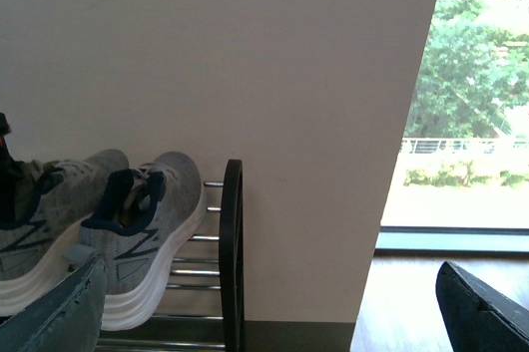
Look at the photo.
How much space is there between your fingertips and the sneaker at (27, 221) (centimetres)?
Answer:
The sneaker at (27, 221) lies roughly 34 cm from the fingertips.
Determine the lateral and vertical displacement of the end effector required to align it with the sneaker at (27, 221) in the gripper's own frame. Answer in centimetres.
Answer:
To center the sneaker at (27, 221) on the tool axis, the gripper moves 21 cm to the left and 15 cm down.
